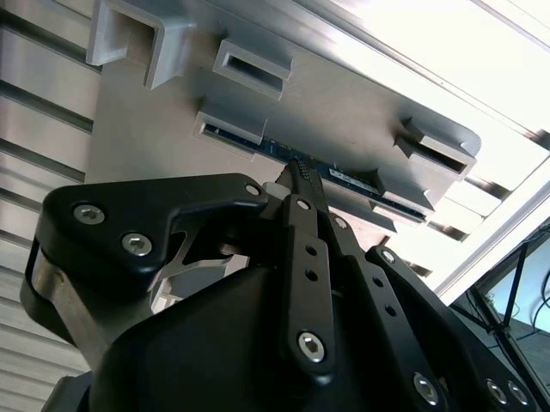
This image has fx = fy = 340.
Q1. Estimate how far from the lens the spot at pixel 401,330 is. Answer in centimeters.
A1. 8.1 cm

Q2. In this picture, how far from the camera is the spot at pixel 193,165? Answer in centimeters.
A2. 21.2 cm

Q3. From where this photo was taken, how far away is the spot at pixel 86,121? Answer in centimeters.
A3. 20.8 cm

